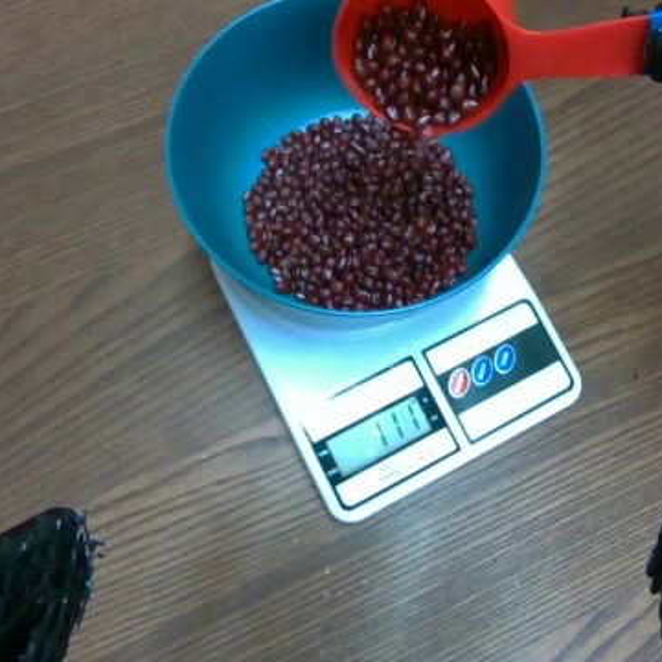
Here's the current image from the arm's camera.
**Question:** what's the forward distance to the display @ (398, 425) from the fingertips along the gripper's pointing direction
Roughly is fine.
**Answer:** Around 19 cm forward.

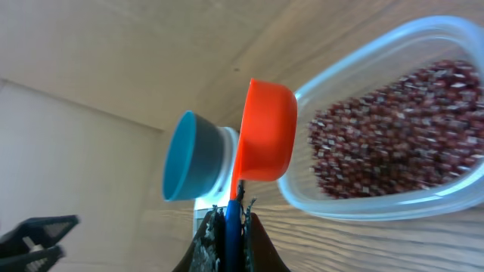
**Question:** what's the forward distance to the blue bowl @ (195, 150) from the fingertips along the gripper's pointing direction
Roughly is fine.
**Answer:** Around 26 cm forward.

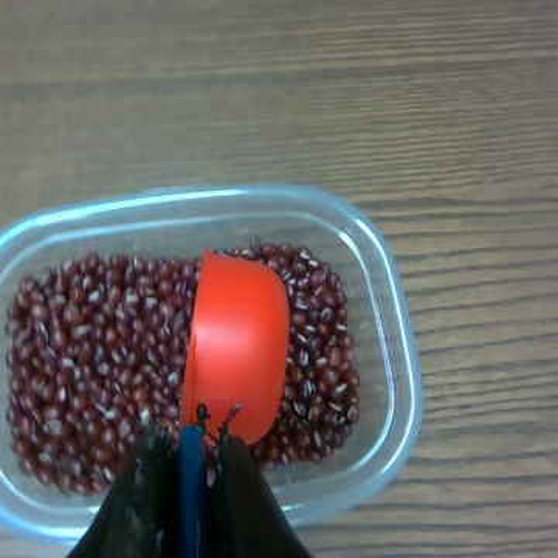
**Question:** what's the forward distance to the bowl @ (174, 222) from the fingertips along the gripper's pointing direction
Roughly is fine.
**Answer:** Around 11 cm forward.

